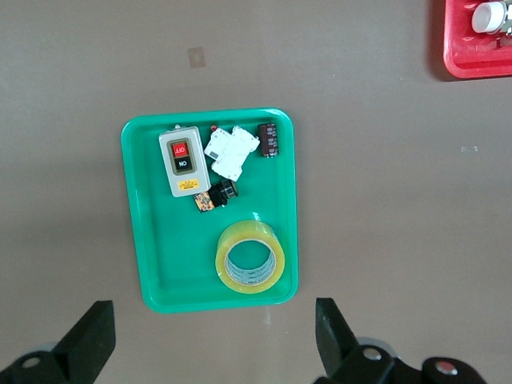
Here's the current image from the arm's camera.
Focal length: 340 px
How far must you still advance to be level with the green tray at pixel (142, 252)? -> about 38.2 cm
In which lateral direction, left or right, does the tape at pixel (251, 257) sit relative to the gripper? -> right
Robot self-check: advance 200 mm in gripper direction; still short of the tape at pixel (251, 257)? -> yes
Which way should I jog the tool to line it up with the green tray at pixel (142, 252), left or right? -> left
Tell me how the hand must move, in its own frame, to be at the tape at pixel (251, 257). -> 3.3 cm right, then 11.7 cm down, then 42.2 cm forward
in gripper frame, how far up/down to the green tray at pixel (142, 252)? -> 9.5 cm down
